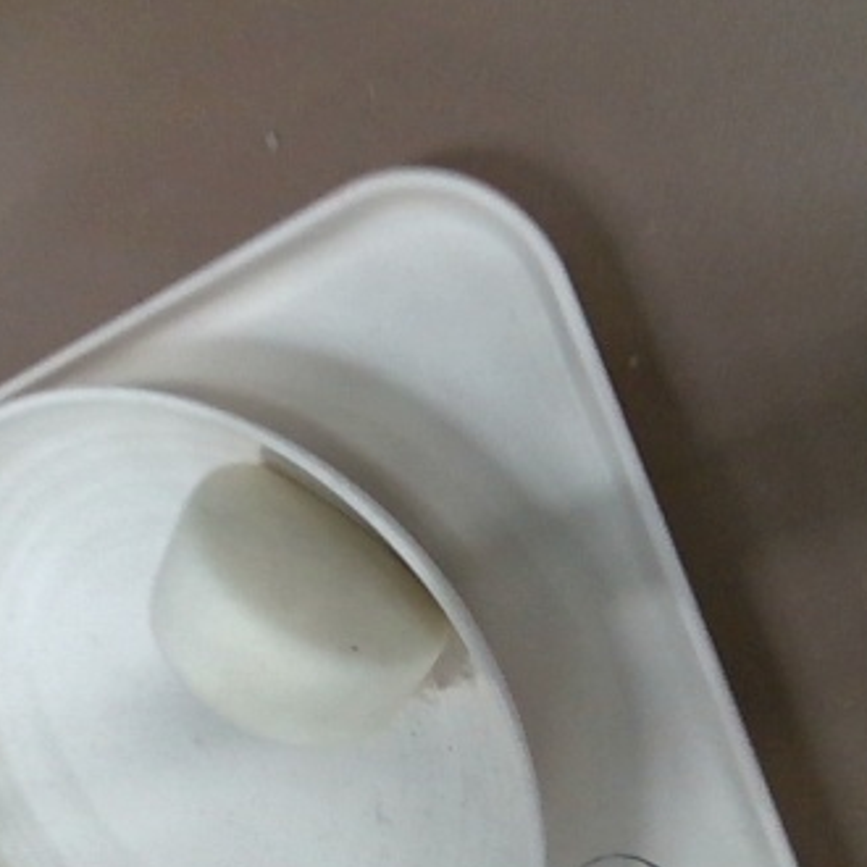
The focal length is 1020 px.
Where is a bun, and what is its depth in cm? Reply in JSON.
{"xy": [295, 608], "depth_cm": 21.2}
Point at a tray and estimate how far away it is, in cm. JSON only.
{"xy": [529, 342], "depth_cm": 20.7}
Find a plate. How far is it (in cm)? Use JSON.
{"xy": [137, 815], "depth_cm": 29.8}
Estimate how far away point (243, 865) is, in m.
0.283
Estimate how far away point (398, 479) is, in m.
0.228
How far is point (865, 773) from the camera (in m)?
0.202
